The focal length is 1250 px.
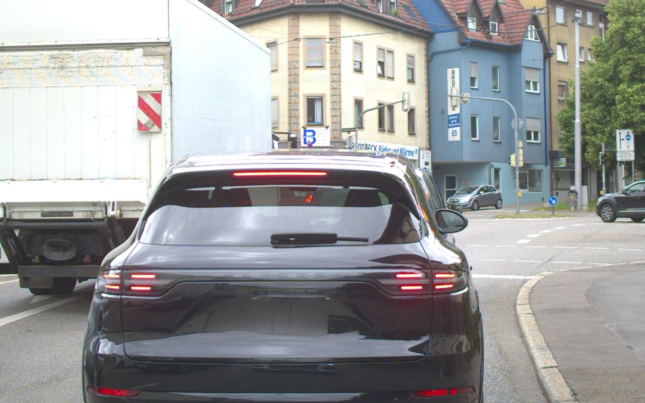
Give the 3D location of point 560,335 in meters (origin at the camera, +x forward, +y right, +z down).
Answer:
(11.03, 2.10, 1.17)

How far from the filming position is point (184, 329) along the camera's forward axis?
5.57m

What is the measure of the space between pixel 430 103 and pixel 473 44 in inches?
178

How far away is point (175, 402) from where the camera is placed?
5609 millimetres

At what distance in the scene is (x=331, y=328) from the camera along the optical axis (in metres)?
5.51

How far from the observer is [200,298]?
18.7ft

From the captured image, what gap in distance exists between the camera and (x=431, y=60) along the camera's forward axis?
7803cm

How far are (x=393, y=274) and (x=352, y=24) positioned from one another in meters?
64.7

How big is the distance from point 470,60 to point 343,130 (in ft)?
42.4

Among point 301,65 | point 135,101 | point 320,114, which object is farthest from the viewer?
point 320,114

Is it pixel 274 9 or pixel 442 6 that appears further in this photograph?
pixel 442 6

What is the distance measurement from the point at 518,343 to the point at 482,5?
69.1 m

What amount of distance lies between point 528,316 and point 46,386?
5615 mm

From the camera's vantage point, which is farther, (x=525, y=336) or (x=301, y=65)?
(x=301, y=65)

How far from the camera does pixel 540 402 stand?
27.7ft

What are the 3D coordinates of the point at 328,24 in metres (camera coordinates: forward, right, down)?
(69.11, 0.34, -9.70)

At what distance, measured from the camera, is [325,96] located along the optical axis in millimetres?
69113

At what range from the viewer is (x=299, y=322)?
5615mm

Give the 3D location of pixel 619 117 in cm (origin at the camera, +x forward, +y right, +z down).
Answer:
(6444, 1528, -429)

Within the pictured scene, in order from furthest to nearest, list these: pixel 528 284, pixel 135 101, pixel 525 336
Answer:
1. pixel 528 284
2. pixel 135 101
3. pixel 525 336

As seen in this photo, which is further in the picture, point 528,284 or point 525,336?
point 528,284

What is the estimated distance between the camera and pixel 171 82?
516 inches

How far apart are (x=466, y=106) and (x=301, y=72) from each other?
10391 millimetres
